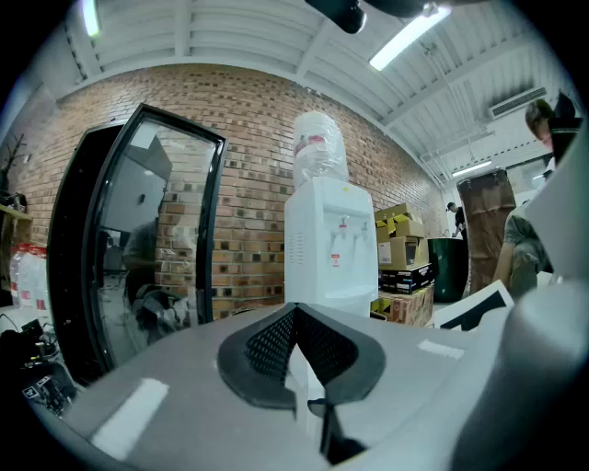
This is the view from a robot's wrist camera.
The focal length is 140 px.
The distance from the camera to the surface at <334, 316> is 83 mm.
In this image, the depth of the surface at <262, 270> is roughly 719 mm.
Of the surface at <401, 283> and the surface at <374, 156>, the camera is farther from the surface at <374, 156>.
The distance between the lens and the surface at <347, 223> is 492 mm.
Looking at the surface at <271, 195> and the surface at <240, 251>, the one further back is the surface at <271, 195>.
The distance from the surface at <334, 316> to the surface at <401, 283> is 1013 mm.
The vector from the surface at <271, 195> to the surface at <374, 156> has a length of 1434 mm.
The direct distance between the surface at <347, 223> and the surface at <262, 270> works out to 490 mm.
